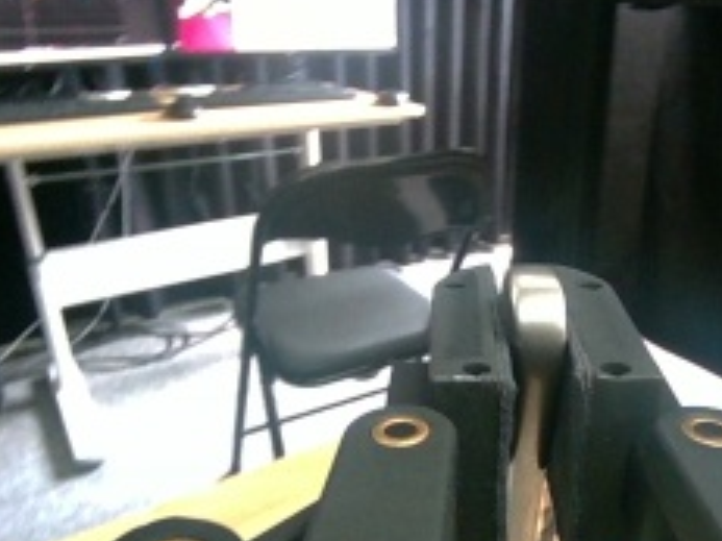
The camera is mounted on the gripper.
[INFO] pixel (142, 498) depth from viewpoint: 5.0 ft.
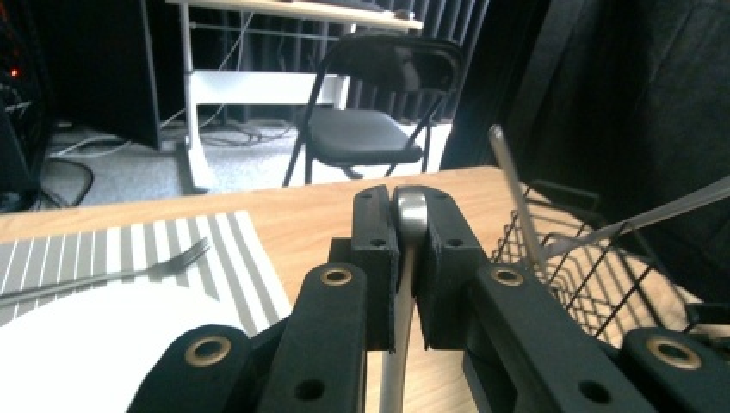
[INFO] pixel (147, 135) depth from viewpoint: 5.1 ft.
